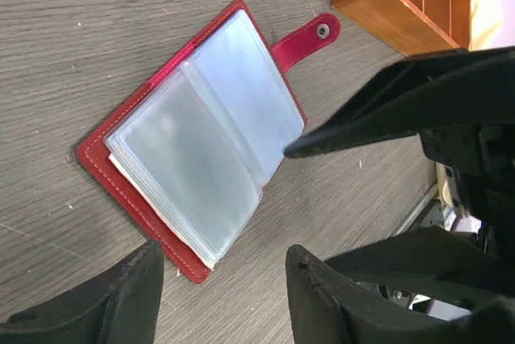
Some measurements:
Operator: For the wallet @ column 180, row 153, what's the left/right correction for the gripper?
Robot: left 1.0 in
Operator: gap between jaw tips and the red card holder @ column 318, row 33?
Robot: 7.1 in
Operator: Moving forward 2 in along where it's aimed, does the hand stay short of the wallet @ column 180, row 153? Reply YES or NO.
Robot: YES
